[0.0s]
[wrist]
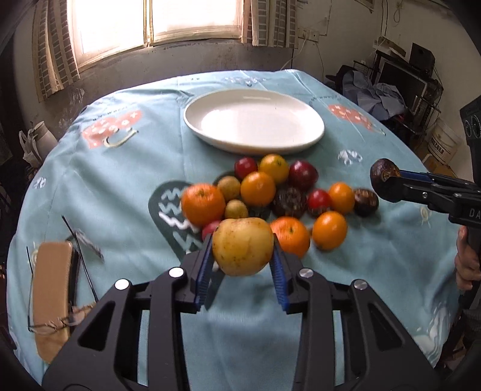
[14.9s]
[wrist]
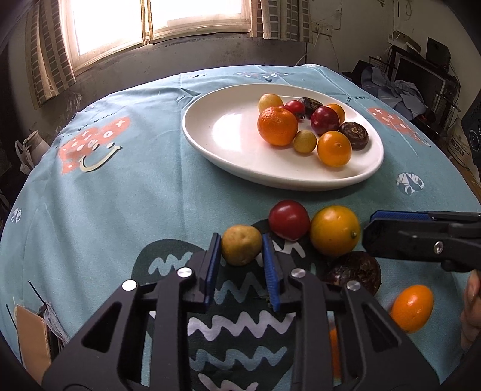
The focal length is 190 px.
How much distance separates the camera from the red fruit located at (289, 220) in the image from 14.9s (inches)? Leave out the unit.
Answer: 4.8
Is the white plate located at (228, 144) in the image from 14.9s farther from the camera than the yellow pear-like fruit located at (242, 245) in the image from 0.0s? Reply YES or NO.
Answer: YES
